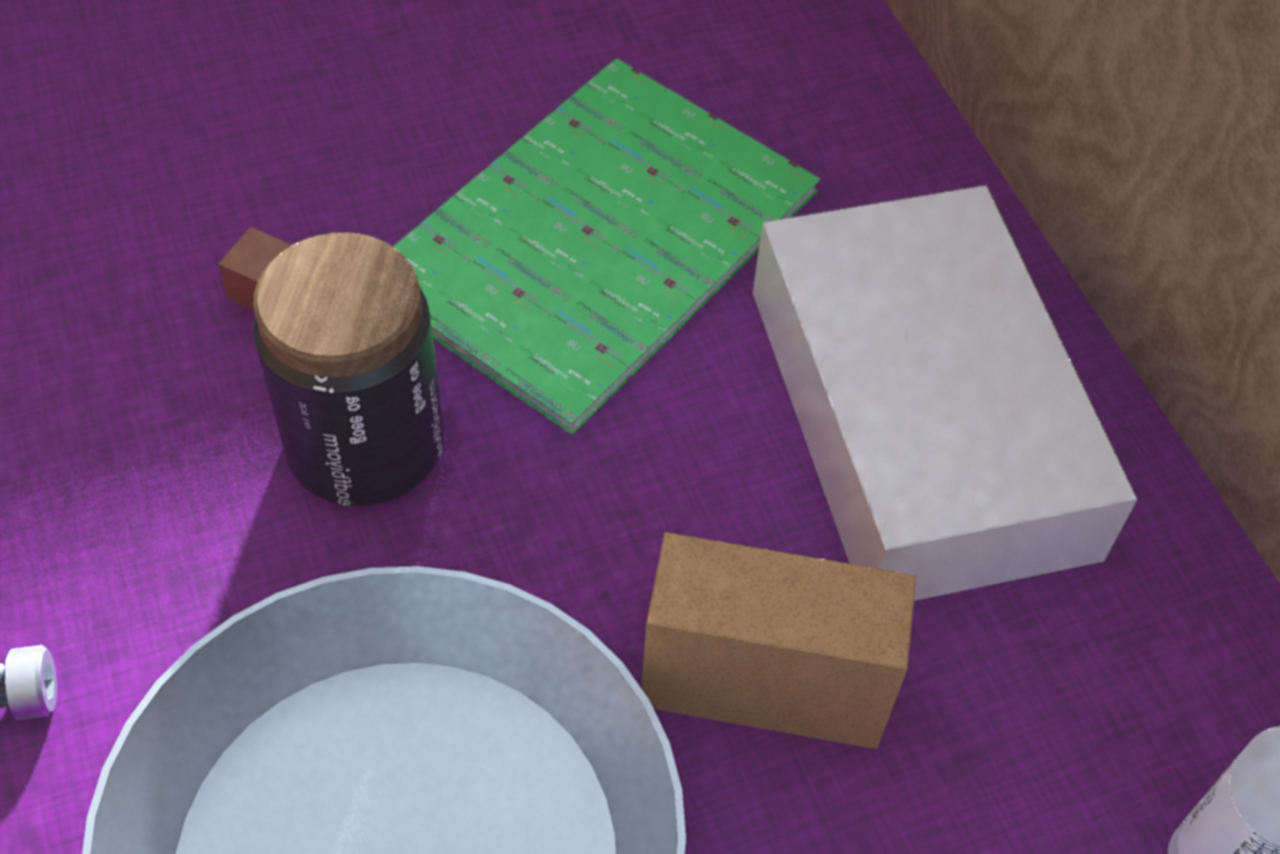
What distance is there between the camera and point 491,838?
0.703 m

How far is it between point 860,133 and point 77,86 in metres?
0.452

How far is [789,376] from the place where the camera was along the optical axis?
2.739ft

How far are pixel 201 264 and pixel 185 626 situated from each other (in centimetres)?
21.6

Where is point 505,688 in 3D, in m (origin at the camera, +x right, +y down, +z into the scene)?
(-0.061, 0.118, 0.742)

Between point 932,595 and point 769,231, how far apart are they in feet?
0.651

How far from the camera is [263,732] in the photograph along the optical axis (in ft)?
2.382

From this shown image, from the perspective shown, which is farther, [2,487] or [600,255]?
[600,255]

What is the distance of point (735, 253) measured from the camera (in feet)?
2.890

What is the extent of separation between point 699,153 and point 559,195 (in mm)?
84

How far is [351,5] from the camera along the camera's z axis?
3.262 feet

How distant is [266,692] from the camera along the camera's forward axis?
0.729 metres

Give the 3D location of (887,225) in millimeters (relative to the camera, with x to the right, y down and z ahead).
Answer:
(125, -102, 832)

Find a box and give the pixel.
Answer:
[776, 640]

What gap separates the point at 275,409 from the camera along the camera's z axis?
0.754m

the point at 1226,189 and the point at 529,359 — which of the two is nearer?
the point at 1226,189

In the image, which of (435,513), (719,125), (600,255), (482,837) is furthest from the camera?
(719,125)

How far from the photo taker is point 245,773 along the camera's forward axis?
715 mm

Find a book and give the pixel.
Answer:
(596,240)
